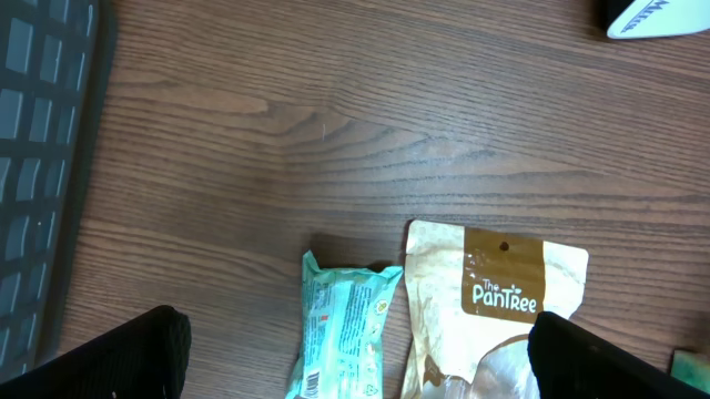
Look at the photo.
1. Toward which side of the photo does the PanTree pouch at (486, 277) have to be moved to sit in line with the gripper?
left
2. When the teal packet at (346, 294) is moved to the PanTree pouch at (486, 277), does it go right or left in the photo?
right
